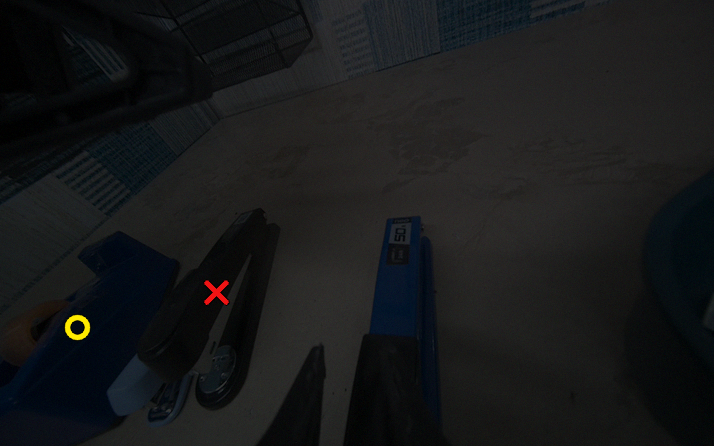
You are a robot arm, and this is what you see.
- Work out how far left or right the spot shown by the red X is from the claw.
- 9.3 cm to the left.
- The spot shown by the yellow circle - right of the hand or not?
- No.
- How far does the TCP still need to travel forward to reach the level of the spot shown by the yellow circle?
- Roughly 6.9 cm.
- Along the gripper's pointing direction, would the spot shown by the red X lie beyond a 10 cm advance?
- No.
